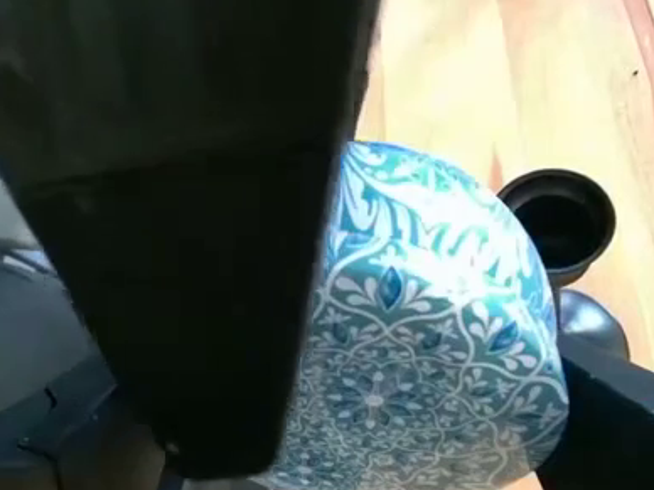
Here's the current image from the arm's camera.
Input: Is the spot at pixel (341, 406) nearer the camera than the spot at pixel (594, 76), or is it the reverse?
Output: The spot at pixel (341, 406)
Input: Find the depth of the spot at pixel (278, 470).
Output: 9.3cm
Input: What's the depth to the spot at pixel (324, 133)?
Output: 4.5cm
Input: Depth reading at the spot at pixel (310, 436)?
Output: 8.5cm
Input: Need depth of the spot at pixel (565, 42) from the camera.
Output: 36.9cm
